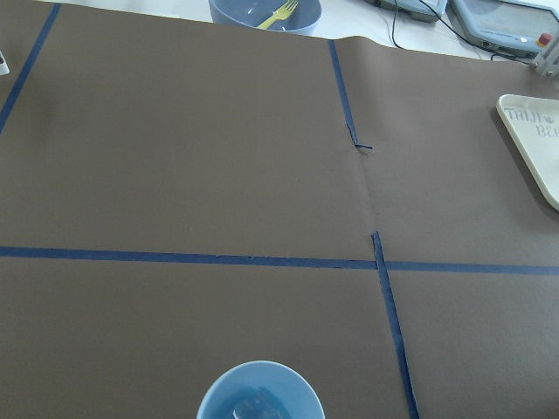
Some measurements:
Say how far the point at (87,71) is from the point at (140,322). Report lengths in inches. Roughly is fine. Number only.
13
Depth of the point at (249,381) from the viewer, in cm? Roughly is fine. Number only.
27
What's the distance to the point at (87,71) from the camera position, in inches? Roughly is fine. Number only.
20
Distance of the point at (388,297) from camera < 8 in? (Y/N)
N.
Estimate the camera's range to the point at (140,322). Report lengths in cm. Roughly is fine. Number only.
34
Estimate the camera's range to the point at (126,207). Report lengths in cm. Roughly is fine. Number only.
40
